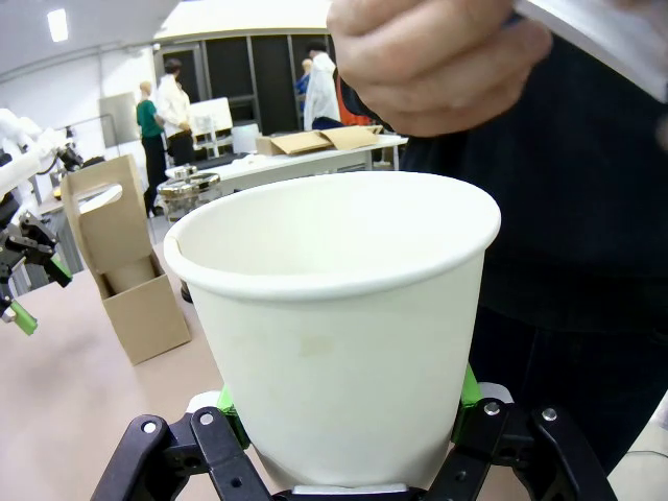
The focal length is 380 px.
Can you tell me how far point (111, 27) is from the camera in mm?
3557

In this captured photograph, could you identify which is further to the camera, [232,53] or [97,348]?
[232,53]

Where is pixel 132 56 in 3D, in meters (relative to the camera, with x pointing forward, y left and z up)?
(4.748, 3.137, 3.154)

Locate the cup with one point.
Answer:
[340, 323]

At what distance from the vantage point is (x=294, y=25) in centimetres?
578.1

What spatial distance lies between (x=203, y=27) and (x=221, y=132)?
7.101ft

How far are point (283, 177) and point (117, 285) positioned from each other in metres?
1.29

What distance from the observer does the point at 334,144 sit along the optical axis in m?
1.76

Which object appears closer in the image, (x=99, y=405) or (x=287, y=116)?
(x=99, y=405)

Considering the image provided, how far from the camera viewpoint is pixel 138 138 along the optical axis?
5229 mm

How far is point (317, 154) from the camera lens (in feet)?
5.60

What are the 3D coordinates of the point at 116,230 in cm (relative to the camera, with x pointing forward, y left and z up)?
(42.5, 27.3, 3.7)

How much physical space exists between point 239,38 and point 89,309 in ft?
20.66

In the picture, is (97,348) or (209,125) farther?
(209,125)

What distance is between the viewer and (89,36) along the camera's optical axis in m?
3.53

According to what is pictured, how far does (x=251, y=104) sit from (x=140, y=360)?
6.34m

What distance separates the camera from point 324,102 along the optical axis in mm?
3386

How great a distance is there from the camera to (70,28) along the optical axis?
2965 millimetres
